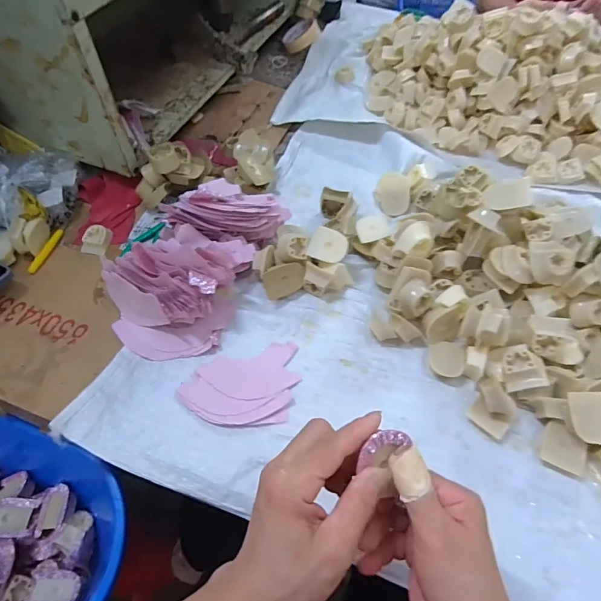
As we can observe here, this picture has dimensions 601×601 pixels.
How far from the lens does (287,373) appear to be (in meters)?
0.482

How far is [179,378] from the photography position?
1.555 ft

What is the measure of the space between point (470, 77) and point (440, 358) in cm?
54.6

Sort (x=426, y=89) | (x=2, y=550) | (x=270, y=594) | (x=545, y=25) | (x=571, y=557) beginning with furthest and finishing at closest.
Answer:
(x=426, y=89), (x=545, y=25), (x=2, y=550), (x=571, y=557), (x=270, y=594)

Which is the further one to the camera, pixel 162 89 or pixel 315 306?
pixel 162 89

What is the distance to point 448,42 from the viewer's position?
2.373 ft

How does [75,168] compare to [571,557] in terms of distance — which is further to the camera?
[75,168]

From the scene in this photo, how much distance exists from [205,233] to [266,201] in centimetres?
9.2

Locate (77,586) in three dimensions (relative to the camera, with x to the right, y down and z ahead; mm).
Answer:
(-278, 357, 504)

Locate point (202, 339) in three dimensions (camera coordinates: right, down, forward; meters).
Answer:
(-0.122, 0.049, 0.506)

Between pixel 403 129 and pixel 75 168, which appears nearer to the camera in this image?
pixel 75 168

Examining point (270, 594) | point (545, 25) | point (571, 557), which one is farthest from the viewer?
point (545, 25)

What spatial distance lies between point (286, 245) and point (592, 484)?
0.425m

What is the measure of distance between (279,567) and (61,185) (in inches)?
23.71

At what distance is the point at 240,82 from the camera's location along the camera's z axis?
0.807 m

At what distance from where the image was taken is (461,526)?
0.819 ft

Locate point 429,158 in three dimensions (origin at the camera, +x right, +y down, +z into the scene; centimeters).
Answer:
(21.9, -24.2, 68.6)

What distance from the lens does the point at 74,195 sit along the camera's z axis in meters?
0.618

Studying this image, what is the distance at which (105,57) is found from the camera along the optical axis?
2.347 feet

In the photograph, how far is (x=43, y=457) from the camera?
1.875 ft

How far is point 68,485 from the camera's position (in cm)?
52.3

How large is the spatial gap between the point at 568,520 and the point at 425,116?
0.669 m

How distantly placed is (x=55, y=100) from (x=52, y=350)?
0.341 metres
